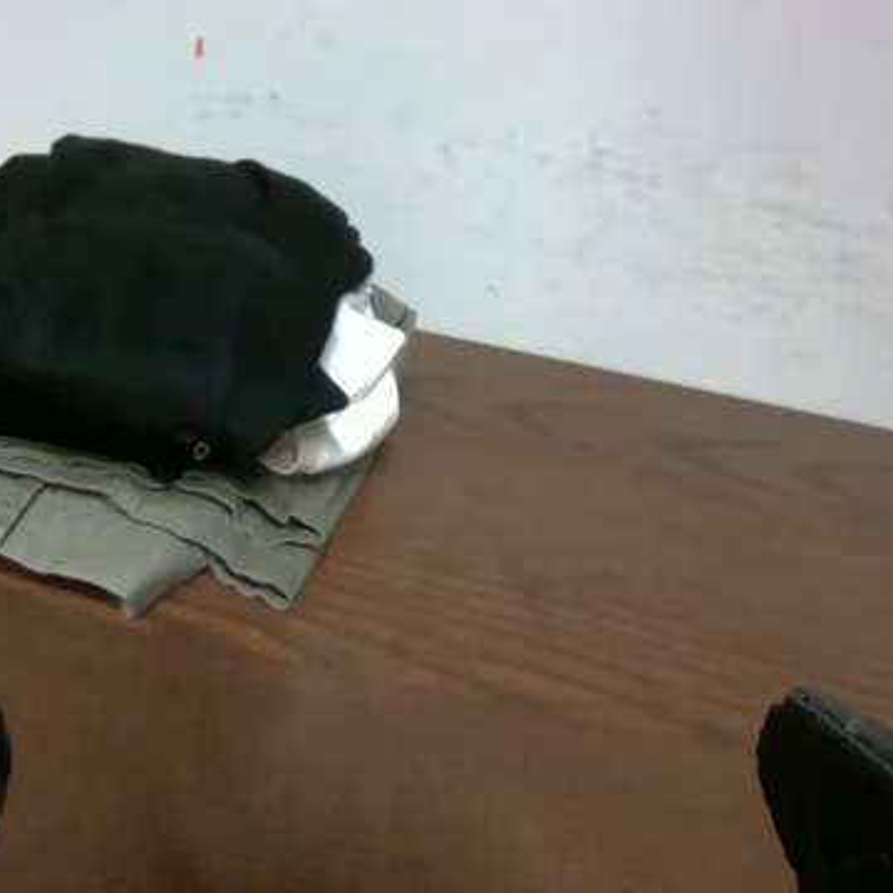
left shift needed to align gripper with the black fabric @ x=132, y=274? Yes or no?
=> Yes
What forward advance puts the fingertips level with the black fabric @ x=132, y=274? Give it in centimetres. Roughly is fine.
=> 23 cm or so.
